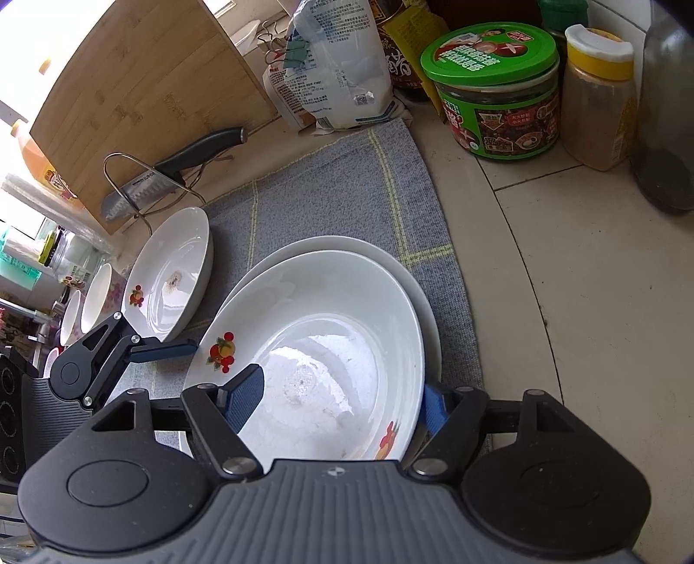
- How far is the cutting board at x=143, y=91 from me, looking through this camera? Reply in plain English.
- Looking through the camera, the cutting board at x=143, y=91 is about 26.9 cm away.
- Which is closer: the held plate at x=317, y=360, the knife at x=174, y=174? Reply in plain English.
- In this photo, of the held plate at x=317, y=360 and the knife at x=174, y=174, the one closer to the camera is the held plate.
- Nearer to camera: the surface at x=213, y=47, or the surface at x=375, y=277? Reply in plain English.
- Out of the surface at x=213, y=47 and the surface at x=375, y=277, closest to the camera is the surface at x=375, y=277.
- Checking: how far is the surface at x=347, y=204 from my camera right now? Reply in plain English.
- In this image, the depth of the surface at x=347, y=204 is roughly 26.7 cm.
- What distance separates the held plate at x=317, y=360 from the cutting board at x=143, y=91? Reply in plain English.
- The real-world distance between the held plate at x=317, y=360 and the cutting board at x=143, y=91 is approximately 35.8 cm.
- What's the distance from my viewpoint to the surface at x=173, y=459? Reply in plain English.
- The depth at the surface at x=173, y=459 is 5.4 cm.
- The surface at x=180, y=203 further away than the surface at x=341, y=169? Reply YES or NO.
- YES.
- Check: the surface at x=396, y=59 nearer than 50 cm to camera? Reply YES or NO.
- YES.
